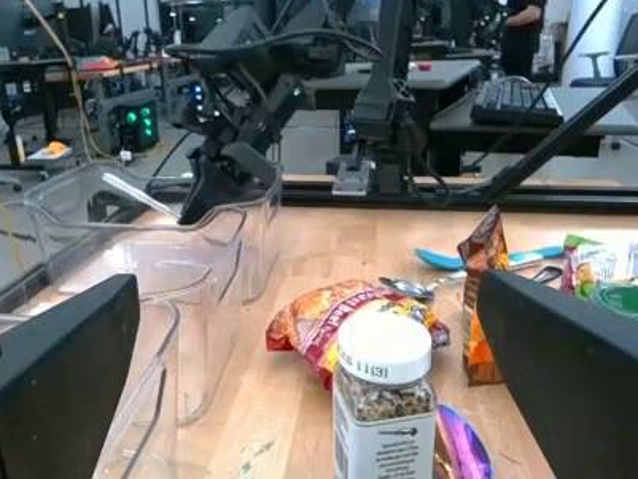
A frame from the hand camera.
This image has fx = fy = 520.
sideways and vertical correction to aim the gripper at the packet at (307, 320), in centimeters? Count left and up as positive.
-2.9, -17.6

left or right of the gripper, the white-lidded jar at (385, 398)?
right

tcp to the white-lidded jar at (385, 398) along the approach axis, how far
I need it in centimeters.
9.7

